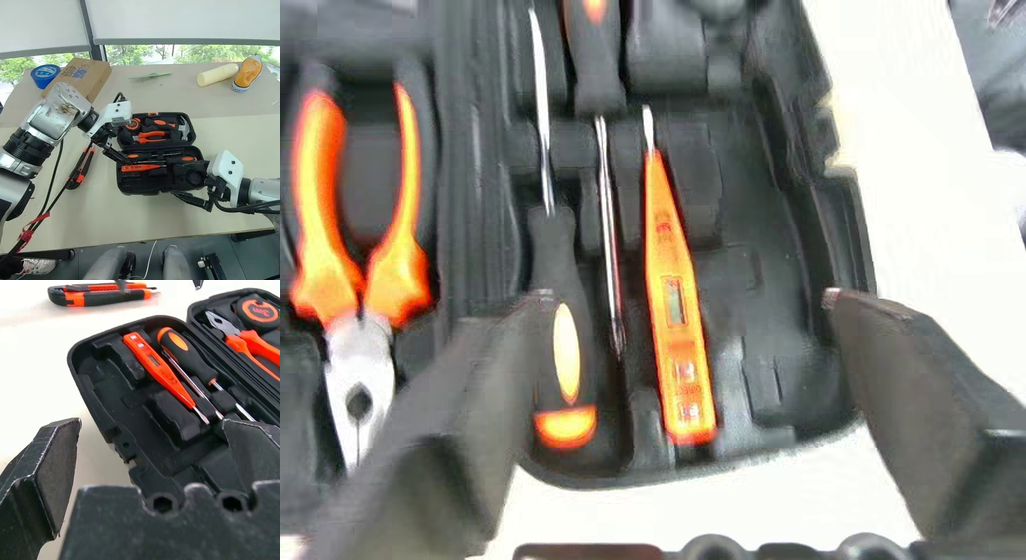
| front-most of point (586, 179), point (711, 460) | Point (711, 460) |
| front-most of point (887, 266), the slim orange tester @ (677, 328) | The slim orange tester @ (677, 328) |
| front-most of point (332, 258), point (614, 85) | Point (332, 258) |
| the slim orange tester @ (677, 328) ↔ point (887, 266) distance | 10.4 centimeters |
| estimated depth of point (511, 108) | 17.8 centimeters |
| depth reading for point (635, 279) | 16.8 centimeters |
